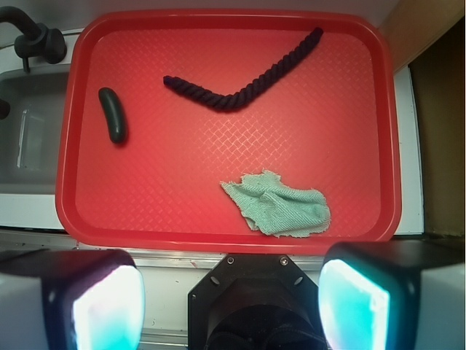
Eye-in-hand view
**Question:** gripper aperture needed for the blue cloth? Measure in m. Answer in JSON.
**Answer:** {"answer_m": 0.058}

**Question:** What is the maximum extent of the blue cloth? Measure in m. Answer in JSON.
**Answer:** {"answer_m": 0.128}

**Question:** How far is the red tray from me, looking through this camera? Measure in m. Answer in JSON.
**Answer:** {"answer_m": 0.290}

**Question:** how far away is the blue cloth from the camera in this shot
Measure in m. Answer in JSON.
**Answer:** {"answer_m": 0.259}

